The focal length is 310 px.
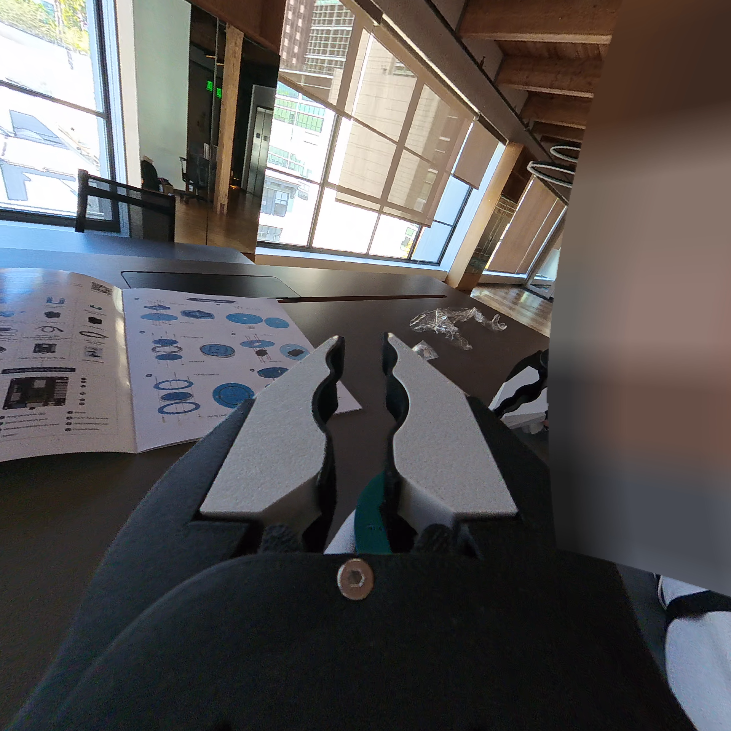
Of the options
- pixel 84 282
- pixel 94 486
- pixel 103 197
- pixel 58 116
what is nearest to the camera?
pixel 94 486

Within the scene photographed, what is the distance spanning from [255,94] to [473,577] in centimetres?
332.4

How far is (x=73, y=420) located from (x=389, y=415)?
27.7 cm

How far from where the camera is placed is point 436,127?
444.0cm

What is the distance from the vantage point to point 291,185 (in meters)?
3.72

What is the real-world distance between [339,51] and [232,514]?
173.93 inches

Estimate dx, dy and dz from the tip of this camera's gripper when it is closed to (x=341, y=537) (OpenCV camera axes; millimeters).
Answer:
(-16, 135, 62)

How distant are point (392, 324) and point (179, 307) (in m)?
0.36

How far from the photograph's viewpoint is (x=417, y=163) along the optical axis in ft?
15.18

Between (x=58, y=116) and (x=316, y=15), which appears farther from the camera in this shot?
(x=316, y=15)

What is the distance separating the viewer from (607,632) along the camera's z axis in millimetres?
47

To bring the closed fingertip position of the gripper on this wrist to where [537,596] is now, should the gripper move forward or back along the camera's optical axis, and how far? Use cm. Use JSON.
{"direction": "back", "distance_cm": 10.5}

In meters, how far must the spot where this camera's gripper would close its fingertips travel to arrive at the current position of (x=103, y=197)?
2.23

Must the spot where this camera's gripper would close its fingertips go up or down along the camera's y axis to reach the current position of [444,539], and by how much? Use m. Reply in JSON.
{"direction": "down", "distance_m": 0.047}

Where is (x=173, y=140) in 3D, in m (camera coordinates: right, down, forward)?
(-1.395, -1.633, 2.228)

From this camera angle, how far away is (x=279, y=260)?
3663 mm

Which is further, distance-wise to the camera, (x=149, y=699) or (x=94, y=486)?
(x=94, y=486)

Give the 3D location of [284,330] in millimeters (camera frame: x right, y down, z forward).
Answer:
(-118, -51, 450)

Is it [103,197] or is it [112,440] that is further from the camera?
[103,197]

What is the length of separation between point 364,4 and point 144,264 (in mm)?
4039

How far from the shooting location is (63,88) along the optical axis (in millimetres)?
2197

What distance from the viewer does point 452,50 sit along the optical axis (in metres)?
3.66

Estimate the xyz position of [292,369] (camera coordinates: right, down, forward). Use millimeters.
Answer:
(-26, 1, 108)

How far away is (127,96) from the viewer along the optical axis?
2.08 meters

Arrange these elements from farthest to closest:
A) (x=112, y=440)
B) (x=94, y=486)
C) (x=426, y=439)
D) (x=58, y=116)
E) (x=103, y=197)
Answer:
1. (x=58, y=116)
2. (x=103, y=197)
3. (x=112, y=440)
4. (x=94, y=486)
5. (x=426, y=439)

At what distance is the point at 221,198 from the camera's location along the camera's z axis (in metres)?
2.65

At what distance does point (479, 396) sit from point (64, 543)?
45.5cm
